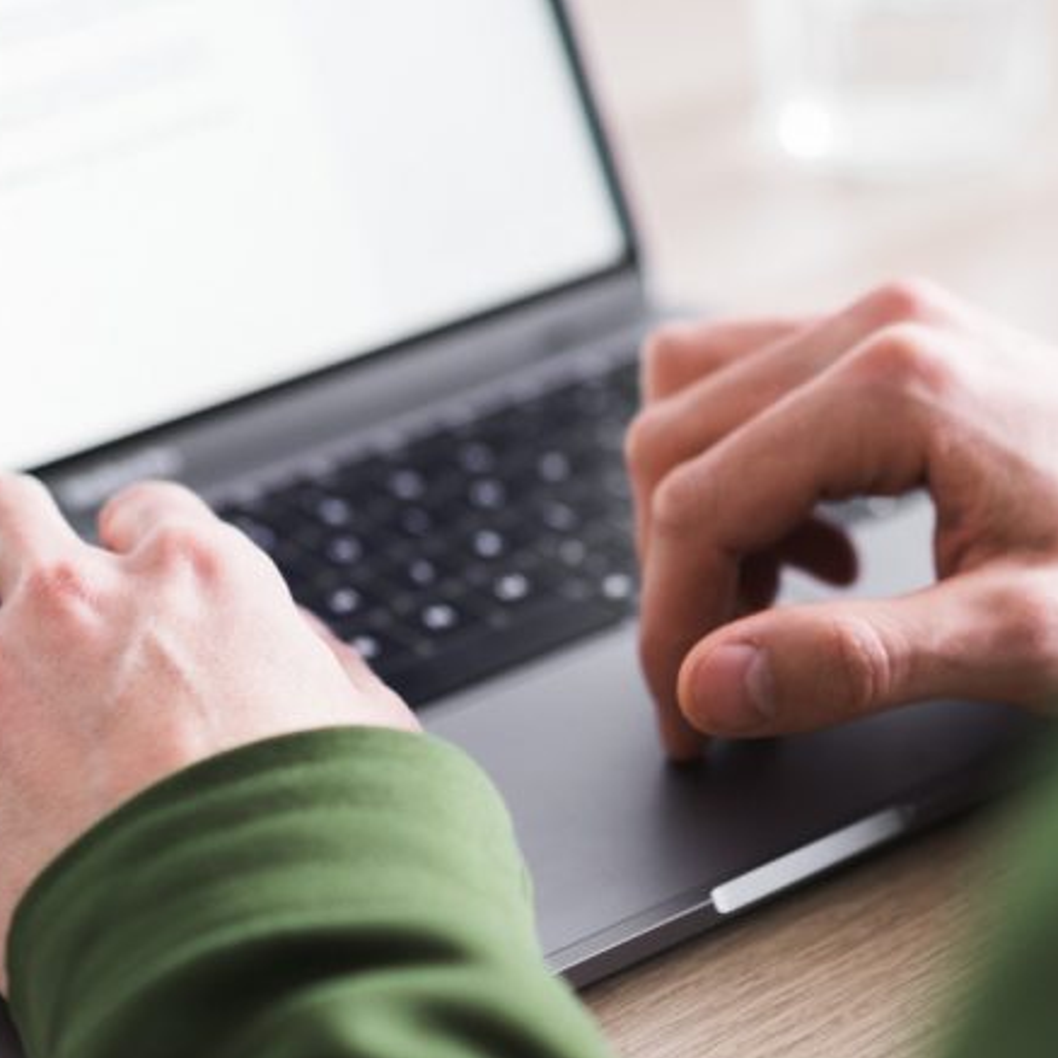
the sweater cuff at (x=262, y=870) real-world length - 9.1 centimeters
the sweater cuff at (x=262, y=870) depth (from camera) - 68.5 centimeters
